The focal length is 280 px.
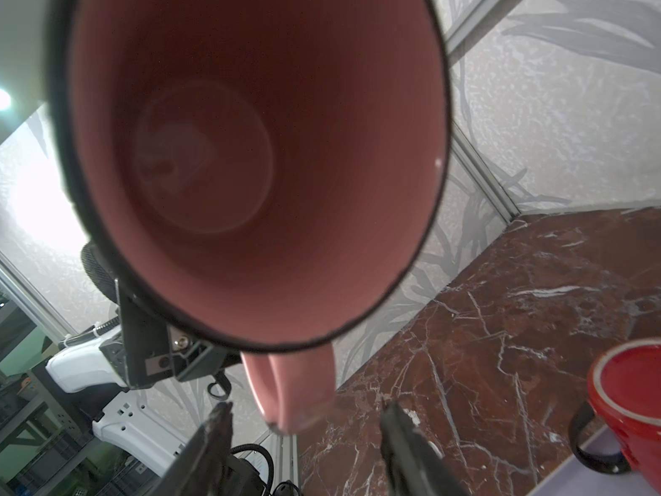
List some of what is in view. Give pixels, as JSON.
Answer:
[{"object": "pink handle", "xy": [293, 391]}]

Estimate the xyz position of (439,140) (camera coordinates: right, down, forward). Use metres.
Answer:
(0.027, -0.026, 0.076)

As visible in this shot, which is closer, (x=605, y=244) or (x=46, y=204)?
(x=605, y=244)

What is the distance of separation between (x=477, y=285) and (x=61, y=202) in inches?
37.95

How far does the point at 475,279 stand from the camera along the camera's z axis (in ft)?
2.10

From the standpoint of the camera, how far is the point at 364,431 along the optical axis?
50.8 centimetres

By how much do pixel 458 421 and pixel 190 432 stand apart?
660 millimetres

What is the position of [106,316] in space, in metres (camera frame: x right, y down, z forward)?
(-0.561, 0.161, 0.655)

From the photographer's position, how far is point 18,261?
615 mm

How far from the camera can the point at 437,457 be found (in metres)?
0.07

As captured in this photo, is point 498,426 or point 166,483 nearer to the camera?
point 166,483

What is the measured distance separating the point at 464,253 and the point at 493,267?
165 mm

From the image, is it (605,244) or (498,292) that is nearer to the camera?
(605,244)

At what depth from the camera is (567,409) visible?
33.7 centimetres

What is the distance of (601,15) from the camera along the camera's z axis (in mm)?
412

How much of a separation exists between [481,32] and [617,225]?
1.222ft

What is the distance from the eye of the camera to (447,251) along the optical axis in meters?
0.78

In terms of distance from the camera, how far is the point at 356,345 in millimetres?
750
